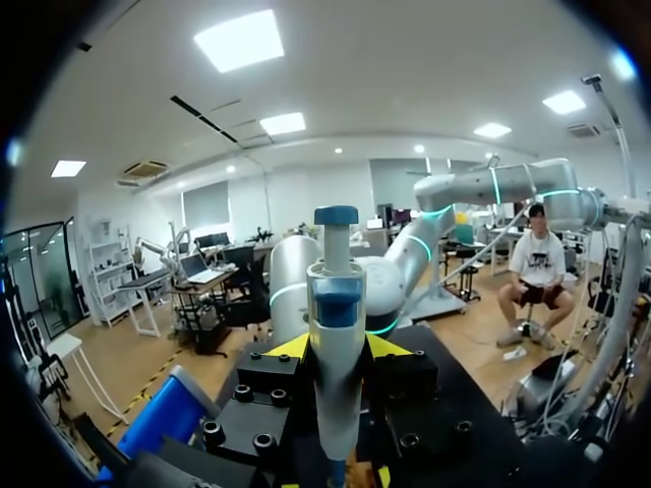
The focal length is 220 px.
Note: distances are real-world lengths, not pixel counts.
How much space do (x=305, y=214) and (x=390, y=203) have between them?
7.061ft

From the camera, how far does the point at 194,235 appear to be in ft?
16.77

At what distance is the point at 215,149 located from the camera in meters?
3.01

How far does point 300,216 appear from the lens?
5.12 metres

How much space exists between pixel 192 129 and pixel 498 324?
14.147 feet

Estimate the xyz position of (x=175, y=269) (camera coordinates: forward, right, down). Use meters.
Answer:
(2.172, -2.018, 0.196)

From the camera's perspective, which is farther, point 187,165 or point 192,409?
point 187,165

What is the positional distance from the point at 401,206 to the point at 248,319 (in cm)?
480.7

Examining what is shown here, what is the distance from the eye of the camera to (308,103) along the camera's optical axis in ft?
7.15

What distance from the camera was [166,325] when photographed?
233.2 cm

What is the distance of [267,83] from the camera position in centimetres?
158.6

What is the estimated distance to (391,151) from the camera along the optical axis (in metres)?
4.47

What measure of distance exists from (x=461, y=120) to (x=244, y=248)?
4.22 meters

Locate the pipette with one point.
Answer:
(336,295)

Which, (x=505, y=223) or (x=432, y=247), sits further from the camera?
(x=505, y=223)

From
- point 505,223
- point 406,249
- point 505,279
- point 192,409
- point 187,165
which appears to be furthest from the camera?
point 505,223

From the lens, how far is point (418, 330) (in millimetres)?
717

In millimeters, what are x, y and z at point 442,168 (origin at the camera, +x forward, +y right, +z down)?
(5223, 3021, -2432)
